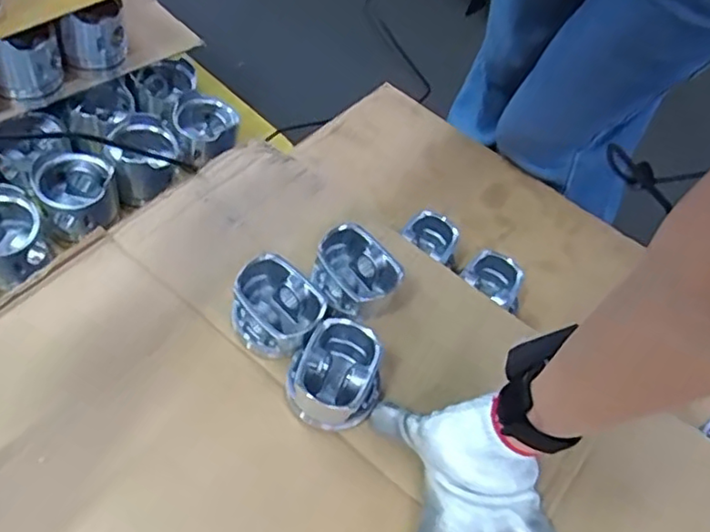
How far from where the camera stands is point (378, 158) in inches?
29.73

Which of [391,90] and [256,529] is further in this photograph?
[391,90]

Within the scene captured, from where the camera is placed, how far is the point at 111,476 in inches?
17.40

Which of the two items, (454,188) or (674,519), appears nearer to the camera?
(674,519)

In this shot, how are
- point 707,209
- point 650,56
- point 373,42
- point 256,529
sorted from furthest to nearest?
1. point 373,42
2. point 650,56
3. point 256,529
4. point 707,209

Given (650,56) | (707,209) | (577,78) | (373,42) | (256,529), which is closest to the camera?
(707,209)

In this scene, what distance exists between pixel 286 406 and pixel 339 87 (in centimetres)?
172.9

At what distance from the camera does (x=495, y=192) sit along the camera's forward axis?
74.9cm

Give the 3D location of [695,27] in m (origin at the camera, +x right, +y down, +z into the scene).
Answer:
(0.296, -0.207, 0.539)

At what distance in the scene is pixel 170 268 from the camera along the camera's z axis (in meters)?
0.551

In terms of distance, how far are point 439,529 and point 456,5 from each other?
160.4 cm

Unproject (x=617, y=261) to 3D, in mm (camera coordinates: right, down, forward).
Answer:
(285, -4, 672)

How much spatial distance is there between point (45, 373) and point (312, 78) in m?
1.699

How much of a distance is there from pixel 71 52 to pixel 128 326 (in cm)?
56.4

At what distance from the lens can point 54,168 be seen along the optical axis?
85.8 centimetres

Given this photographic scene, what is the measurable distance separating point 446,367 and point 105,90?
0.713 meters

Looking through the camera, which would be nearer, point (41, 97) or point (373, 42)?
point (41, 97)

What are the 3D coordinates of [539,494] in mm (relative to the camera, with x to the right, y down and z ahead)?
(142, 176, 478)

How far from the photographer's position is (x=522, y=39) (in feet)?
2.476

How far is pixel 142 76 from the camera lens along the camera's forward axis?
1.000 m

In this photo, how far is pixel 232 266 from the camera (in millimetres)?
551

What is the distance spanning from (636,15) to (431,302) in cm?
32.0

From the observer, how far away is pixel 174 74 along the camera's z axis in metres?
1.025
